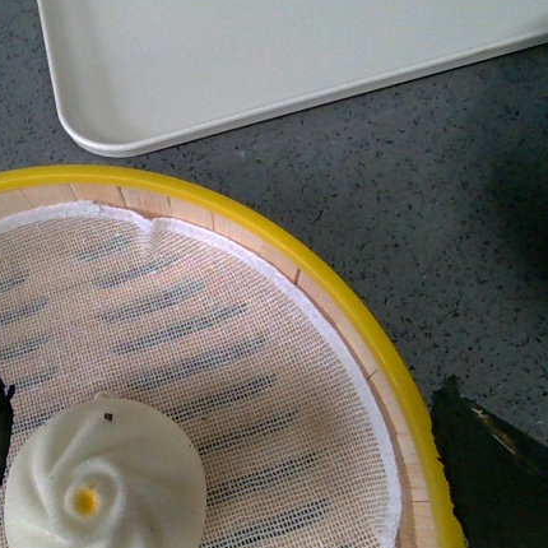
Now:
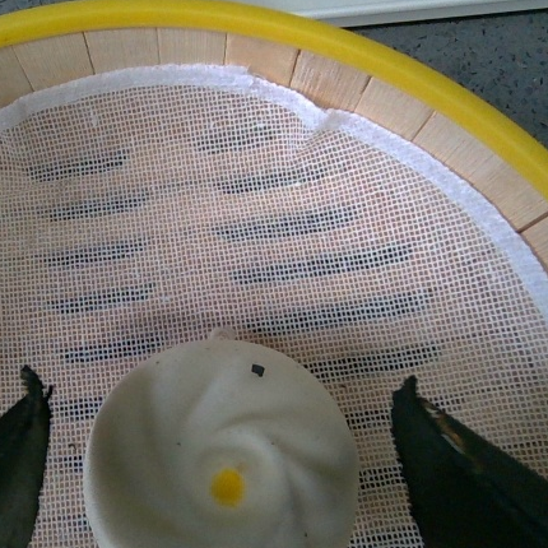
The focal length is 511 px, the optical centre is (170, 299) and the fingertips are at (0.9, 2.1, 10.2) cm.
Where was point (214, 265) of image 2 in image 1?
[98, 344]
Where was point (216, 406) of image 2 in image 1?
[78, 447]
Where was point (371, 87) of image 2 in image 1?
[172, 201]
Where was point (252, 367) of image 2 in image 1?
[105, 415]
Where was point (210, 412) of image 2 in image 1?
[74, 452]
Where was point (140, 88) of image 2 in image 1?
[26, 225]
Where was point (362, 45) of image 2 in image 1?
[153, 178]
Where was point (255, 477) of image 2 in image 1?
[104, 491]
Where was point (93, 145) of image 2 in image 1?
[1, 271]
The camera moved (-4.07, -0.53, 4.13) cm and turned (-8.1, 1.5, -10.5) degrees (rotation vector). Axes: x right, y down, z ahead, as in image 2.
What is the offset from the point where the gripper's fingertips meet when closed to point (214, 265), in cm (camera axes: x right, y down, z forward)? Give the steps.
In image 1: (98, 344)
Lens distortion: small
Corrected for the turn = (98, 344) rotated by (8.1, -1.5, 10.5) degrees = (84, 257)
Shift in x = 84 - 214 = -130 px
Pixels from centre = 84 - 170 = -86 px
Depth = (focal length * move right - pixels from centre * move ahead) / shift = (511 * (-4.07) - (-86) * 4.13) / (-130) = (-2079.77 - (-355.18)) / (-130) = -1724.59 / (-130) = 13.3 cm
Right of the camera = (x - centre x) * depth / focal length = (214 - 170) * 13.3 / 511 = 1.1 cm
Down from the camera = (y - centre y) * depth / focal length = (265 - 299) * 13.3 / 511 = -0.9 cm
From the fingertips = (right, down, depth) - fingertips = (1.1, -0.9, 13.3) - (0.9, 2.1, 10.2) = (0.2, -3.0, 3.1) cm
Between the fingers? no
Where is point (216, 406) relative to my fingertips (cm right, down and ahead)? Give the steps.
In image 1: (78, 447)
Lens distortion: small
Corrected for the turn = (78, 447) rotated by (8.1, -1.5, 10.5) degrees = (48, 352)
Shift in x = 48 - 216 = -168 px
Pixels from centre = 48 - 170 = -122 px
Depth = (focal length * move right - pixels from centre * move ahead) / shift = (511 * (-4.07) - (-122) * 4.13) / (-168) = (-2079.77 - (-503.86)) / (-168) = -1575.91 / (-168) = 9.4 cm
Right of the camera = (x - centre x) * depth / focal length = (216 - 170) * 9.4 / 511 = 0.8 cm
Down from the camera = (y - centre y) * depth / focal length = (406 - 299) * 9.4 / 511 = 2.0 cm
From the fingertips = (right, down, depth) - fingertips = (0.8, 2.0, 9.4) - (0.9, 2.1, 10.2) = (-0.1, -0.1, -0.8) cm
Between the fingers? yes
